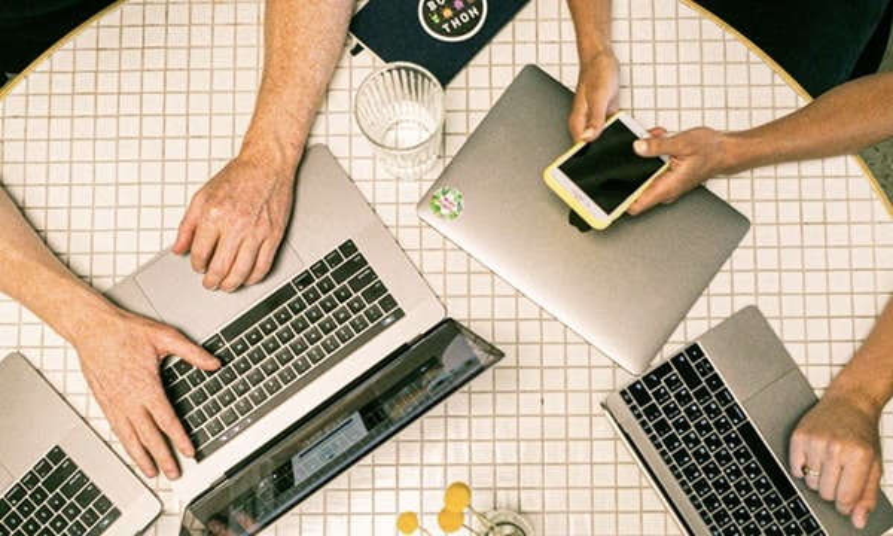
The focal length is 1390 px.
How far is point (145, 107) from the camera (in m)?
1.55
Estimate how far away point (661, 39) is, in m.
1.55
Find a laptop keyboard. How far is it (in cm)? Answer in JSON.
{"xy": [279, 347], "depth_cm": 148.1}
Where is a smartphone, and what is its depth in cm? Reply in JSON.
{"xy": [605, 173], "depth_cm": 145.7}
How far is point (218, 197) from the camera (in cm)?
150.0
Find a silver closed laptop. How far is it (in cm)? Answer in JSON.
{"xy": [563, 256], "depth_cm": 148.6}
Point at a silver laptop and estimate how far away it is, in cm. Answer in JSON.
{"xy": [285, 322], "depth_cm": 148.5}
